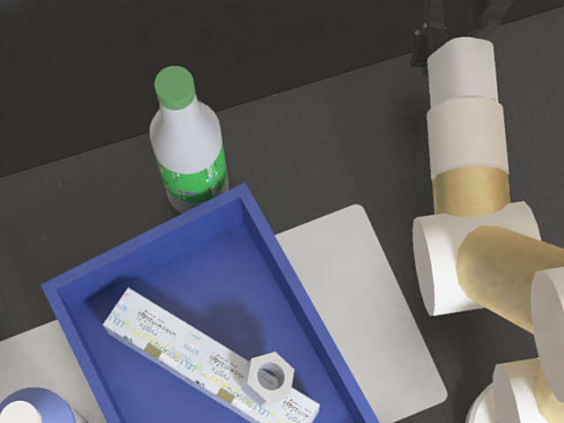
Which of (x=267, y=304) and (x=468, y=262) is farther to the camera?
(x=267, y=304)

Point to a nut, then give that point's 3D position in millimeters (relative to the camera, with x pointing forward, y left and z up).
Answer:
[277,369], at (973, 4, -137)

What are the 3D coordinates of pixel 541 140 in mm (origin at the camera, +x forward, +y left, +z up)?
(1099, -253, 69)

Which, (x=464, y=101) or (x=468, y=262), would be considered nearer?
(x=468, y=262)

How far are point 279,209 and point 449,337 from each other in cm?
20.0

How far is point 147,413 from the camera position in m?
1.01

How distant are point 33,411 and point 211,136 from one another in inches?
10.43

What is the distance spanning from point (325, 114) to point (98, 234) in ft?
0.82

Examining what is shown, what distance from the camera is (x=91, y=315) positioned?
3.420 feet

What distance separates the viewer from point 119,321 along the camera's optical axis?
99.9cm

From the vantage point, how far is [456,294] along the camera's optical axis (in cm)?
90.0

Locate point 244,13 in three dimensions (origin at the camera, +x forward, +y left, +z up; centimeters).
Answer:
(160.4, 5.3, 28.2)

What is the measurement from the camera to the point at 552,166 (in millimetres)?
1090

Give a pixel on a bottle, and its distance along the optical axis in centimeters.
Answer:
(187, 142), 92.6 centimeters

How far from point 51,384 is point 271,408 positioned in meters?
0.21

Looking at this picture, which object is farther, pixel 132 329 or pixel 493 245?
pixel 132 329

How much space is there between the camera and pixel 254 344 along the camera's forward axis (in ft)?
3.39

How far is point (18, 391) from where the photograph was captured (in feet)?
3.01

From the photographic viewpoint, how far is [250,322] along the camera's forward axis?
1.04m
